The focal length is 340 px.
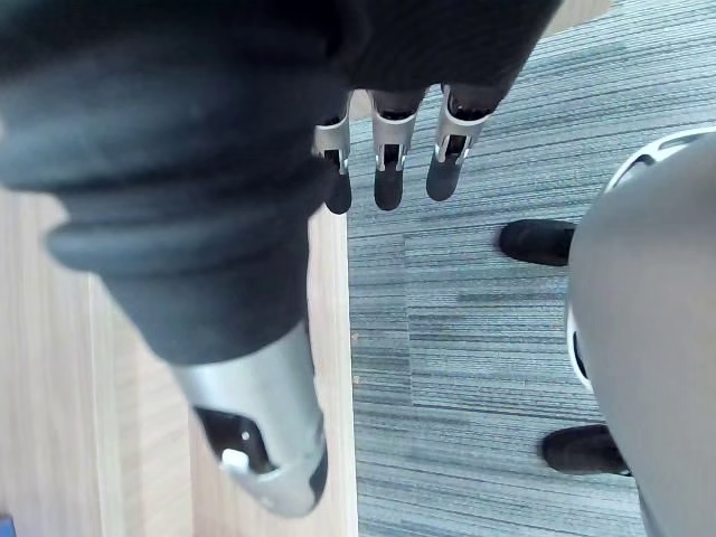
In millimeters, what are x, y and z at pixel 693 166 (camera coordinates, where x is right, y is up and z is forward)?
(152, 51, 146)

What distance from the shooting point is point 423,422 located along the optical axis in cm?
61.3

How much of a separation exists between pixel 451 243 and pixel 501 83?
535mm

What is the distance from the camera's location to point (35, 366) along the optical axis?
26.6 cm

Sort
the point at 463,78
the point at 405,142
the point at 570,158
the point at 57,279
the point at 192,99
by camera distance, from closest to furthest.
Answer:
the point at 192,99
the point at 463,78
the point at 405,142
the point at 57,279
the point at 570,158

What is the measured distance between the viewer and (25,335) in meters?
0.270

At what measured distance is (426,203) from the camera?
23.71 inches

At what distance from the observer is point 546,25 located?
0.202ft

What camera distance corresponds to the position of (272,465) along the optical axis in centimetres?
5.9

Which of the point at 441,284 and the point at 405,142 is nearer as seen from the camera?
the point at 405,142

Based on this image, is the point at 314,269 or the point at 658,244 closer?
the point at 658,244

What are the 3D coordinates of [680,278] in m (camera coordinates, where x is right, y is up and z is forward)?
(0.135, 0.002, 0.136)

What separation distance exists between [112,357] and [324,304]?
1.257 ft

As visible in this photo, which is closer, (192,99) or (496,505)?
(192,99)

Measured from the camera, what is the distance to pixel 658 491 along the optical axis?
5.91 inches

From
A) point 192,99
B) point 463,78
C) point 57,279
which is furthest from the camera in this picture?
point 57,279

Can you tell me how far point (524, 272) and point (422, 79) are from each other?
1.806 feet

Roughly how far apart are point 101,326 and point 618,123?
26.60 inches

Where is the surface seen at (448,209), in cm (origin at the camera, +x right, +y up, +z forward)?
(17.3, 12.6, 58.9)

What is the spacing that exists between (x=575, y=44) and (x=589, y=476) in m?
0.661

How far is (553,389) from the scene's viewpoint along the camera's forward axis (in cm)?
53.4

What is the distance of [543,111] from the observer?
52.6 cm

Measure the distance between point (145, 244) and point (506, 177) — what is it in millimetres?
602
